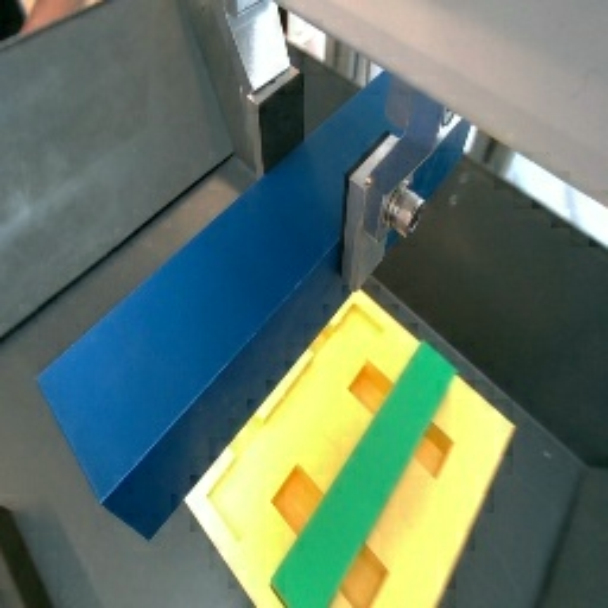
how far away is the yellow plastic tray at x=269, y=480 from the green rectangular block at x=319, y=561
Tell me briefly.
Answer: Straight-line distance, the green rectangular block at x=319, y=561 to the yellow plastic tray at x=269, y=480: 7.0cm.
